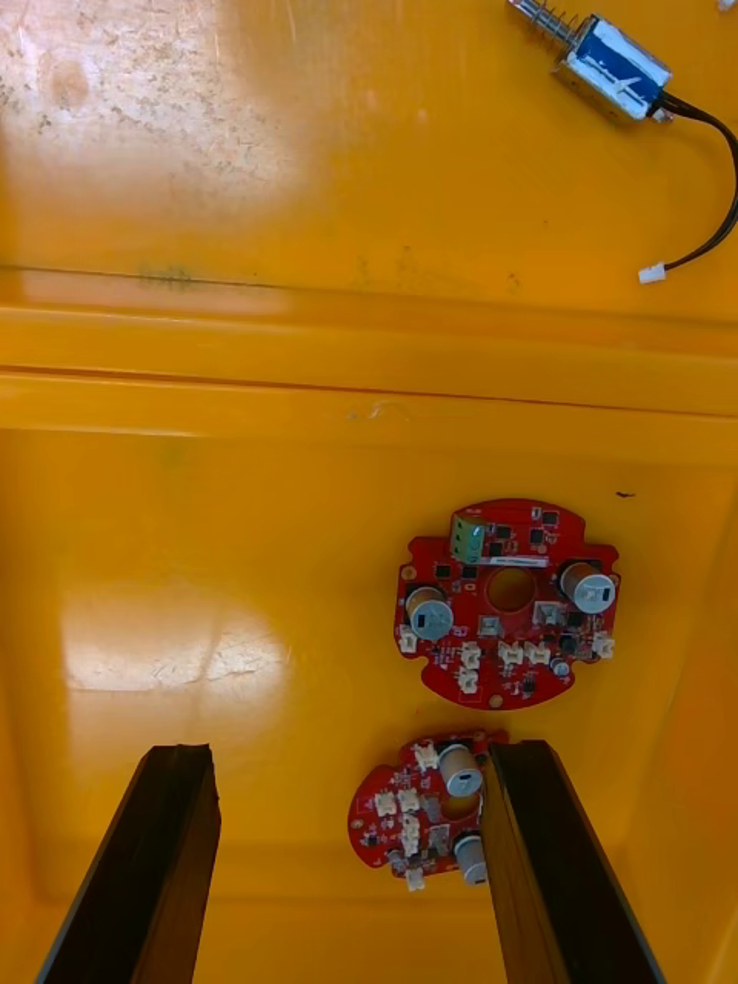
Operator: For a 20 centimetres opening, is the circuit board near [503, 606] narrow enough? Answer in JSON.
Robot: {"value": true}
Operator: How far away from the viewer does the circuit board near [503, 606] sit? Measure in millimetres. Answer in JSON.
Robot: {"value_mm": 250}
